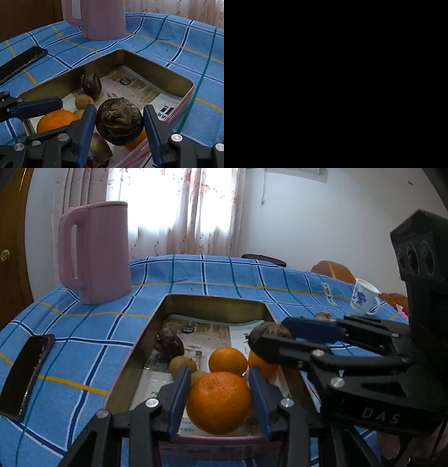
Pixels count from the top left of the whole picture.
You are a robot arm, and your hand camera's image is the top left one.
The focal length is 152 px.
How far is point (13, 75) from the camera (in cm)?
28.4
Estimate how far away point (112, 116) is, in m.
0.111
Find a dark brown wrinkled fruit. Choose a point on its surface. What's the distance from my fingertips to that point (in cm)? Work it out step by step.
Where the fingertips would meet: pixel (119, 111), depth ≈ 12.9 cm
Dark brown wrinkled fruit: pixel (119, 124), depth ≈ 10.8 cm
Forward = object depth - fingertip depth = 10.8 - 12.9 = -2.1 cm
Right of the fingertips ≈ -0.1 cm
Down from the fingertips ≈ 0.4 cm
Total distance = √(forward² + right² + down²) = √((-2.1)² + (-0.1)² + 0.4²) = 2.1 cm
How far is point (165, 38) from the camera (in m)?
0.400
